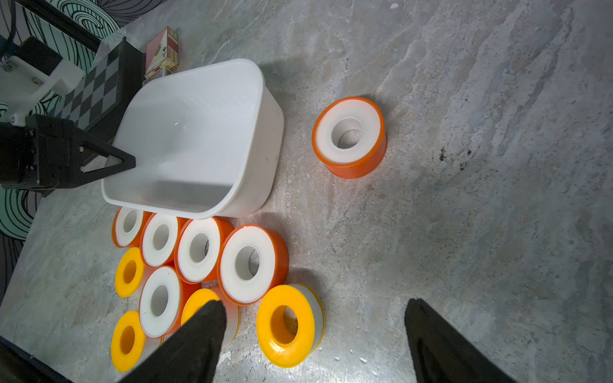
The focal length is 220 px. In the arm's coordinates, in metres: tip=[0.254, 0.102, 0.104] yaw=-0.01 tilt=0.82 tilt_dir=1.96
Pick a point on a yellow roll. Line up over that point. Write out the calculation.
Yellow roll: pixel (286, 349)
Spot straight below the gripper: (357, 284)
Gap right in the image ≈ -0.056 m
Gap up in the image ≈ -0.047 m
Image right, in the arm's axes = (cos(yaw), sin(yaw)) = (cos(-0.01), sin(-0.01)) = (1.000, -0.010)
Image up, in the arm's axes = (-sin(yaw), cos(yaw)) = (0.010, 1.000)
Move = gap right × image right + gap up × image up = -0.056 × (1.000, -0.010) + (-0.047) × (0.010, 1.000) = (-0.056, -0.046) m
New position = tip + move = (0.254, 0.102) + (-0.056, -0.046) = (0.198, 0.056) m
Length of the move = √((-0.056)² + (-0.046)²) = 0.072 m
Already lined up (within 0.02 m)? 0.072 ≥ 0.02, so no
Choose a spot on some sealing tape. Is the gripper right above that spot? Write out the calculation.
Sealing tape: pixel (196, 261)
Spot straight below the gripper: (357, 284)
Gap right in the image ≈ -0.180 m
Gap up in the image ≈ 0.015 m
Image right, in the arm's axes = (cos(yaw), sin(yaw)) = (cos(-0.01), sin(-0.01)) = (1.000, -0.010)
Image up, in the arm's axes = (-sin(yaw), cos(yaw)) = (0.010, 1.000)
Move = gap right × image right + gap up × image up = -0.180 × (1.000, -0.010) + 0.015 × (0.010, 1.000) = (-0.180, 0.017) m
New position = tip + move = (0.254, 0.102) + (-0.180, 0.017) = (0.074, 0.119) m
Length of the move = √((-0.180)² + 0.017²) = 0.181 m
Lined up (within 0.02 m)? 0.181 ≥ 0.02, so no
